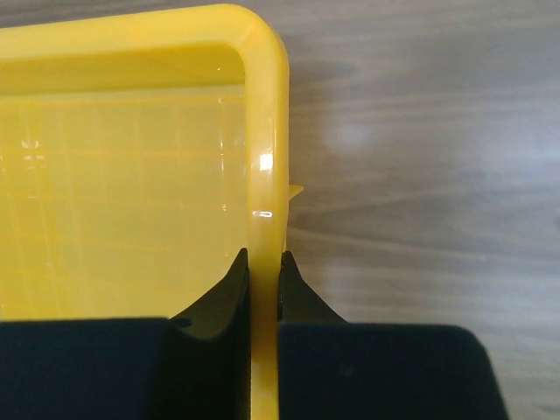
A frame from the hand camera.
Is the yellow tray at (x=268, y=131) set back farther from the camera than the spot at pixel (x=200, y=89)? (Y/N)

N.

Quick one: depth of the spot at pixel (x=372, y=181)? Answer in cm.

16.7 centimeters.

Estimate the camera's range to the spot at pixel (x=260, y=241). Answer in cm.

11.9 centimeters.

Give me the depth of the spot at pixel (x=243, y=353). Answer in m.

0.103 meters.

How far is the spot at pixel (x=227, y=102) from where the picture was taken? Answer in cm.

16.7 centimeters.

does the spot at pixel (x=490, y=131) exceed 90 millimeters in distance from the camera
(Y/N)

Y.

